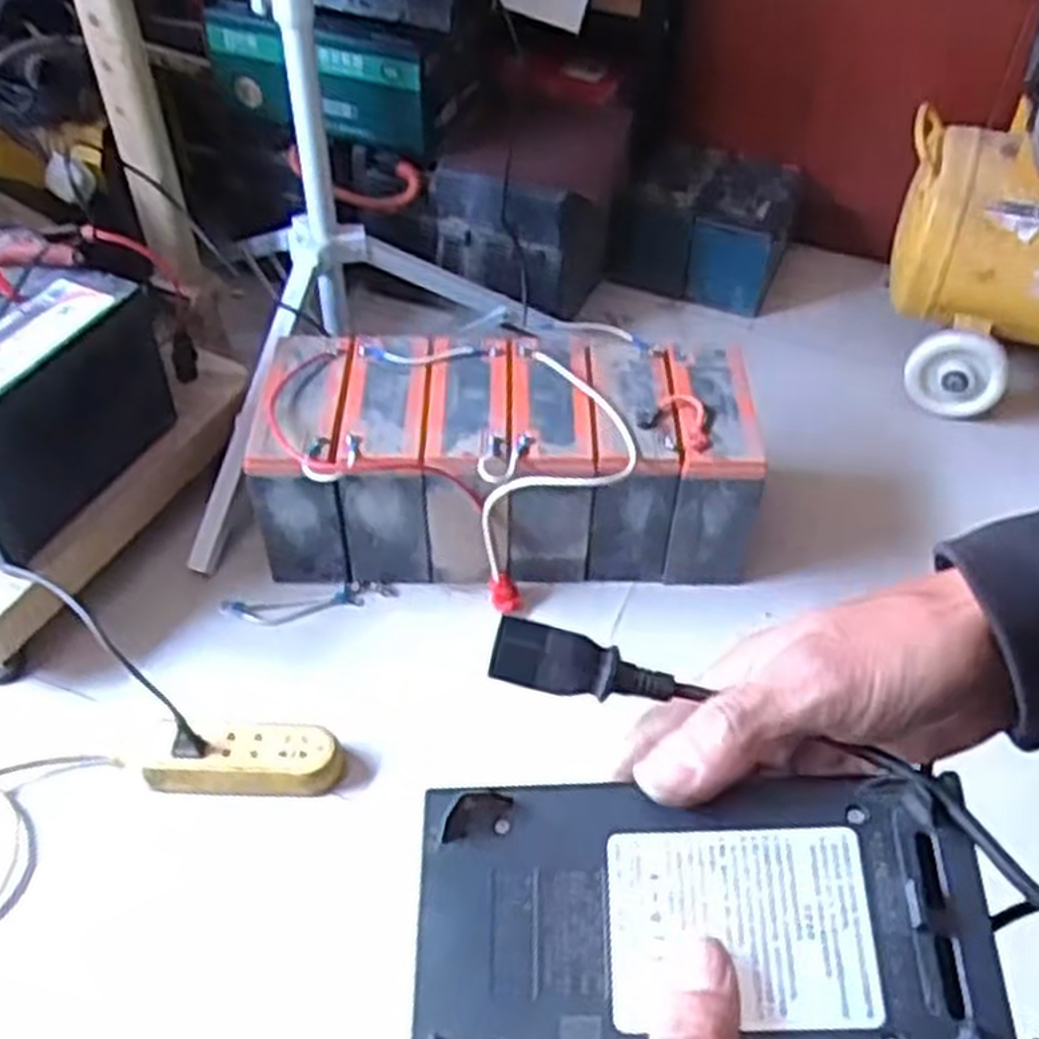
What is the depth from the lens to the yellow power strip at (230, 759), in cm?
86.9
